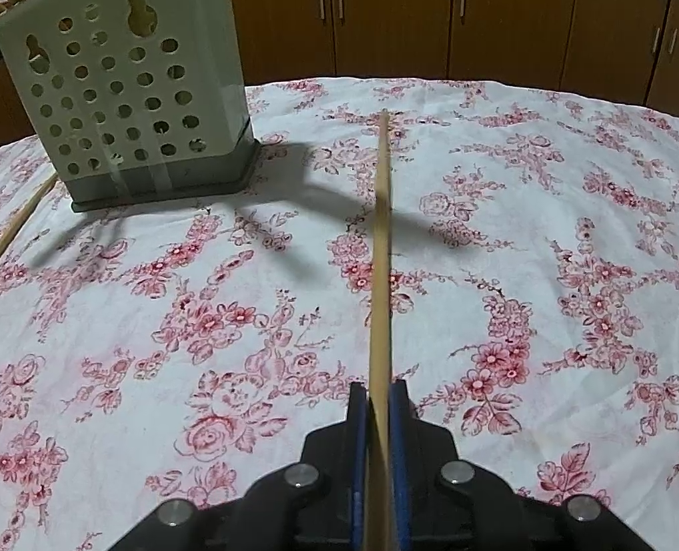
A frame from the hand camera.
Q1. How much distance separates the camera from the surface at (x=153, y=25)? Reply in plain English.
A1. It's about 15.1 cm away.

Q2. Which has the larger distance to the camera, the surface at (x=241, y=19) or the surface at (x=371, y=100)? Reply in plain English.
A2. the surface at (x=241, y=19)

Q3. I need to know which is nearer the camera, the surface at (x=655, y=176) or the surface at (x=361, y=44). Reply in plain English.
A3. The surface at (x=655, y=176), it seems.

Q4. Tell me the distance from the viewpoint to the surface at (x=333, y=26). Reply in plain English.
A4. It's roughly 116.3 cm from the lens.

